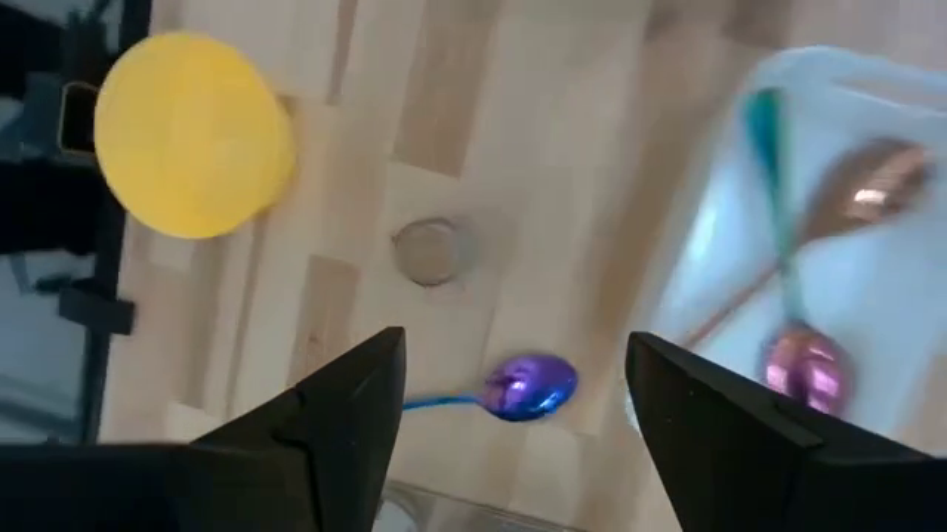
<question>To bring the white tray at (x=873, y=296) to the small round disc at (x=429, y=247), should the robot move it toward the left or the right side of the image?</question>
<answer>left</answer>
<question>Quick check: is the small round disc at (x=429, y=247) narrow enough for fingers that open to 0.07 metres? Yes or no?</question>
<answer>Yes.</answer>
<question>To reach the white tray at (x=873, y=296), which way would the blue spoon at (x=517, y=387) need to slide across the image, right or left?</question>
<answer>right</answer>
<question>As seen in the frame, should the blue spoon at (x=517, y=387) be carried up or down to reach the white tray at (x=873, y=296)?</question>
<answer>up</answer>
<question>The blue spoon at (x=517, y=387) stays where it is. Does the small round disc at (x=429, y=247) need to move up or down in the image to get there?</question>
<answer>down</answer>
